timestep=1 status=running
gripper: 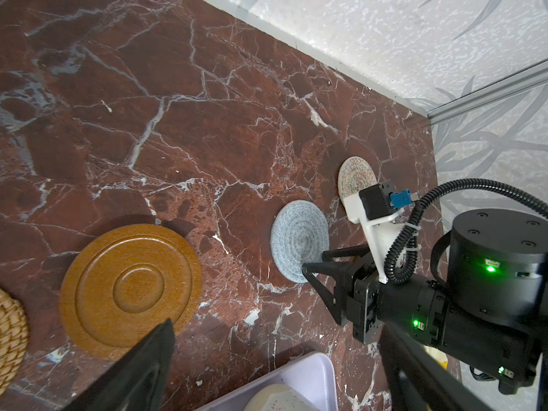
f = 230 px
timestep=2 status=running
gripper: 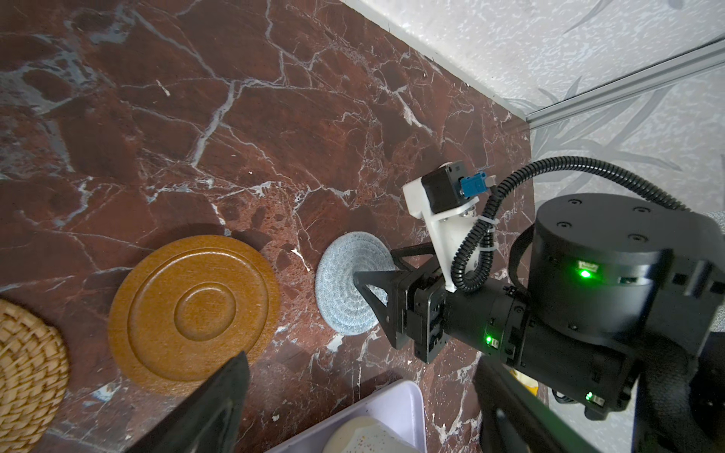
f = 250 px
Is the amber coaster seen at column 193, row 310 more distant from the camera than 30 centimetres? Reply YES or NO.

NO.

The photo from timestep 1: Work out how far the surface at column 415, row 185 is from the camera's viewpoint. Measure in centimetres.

53.5

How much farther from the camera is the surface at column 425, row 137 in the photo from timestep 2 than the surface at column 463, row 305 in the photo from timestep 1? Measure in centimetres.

20.6

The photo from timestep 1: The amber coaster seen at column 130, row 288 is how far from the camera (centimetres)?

21.0

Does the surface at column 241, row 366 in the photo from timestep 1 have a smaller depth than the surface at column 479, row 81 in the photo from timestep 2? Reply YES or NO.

YES.

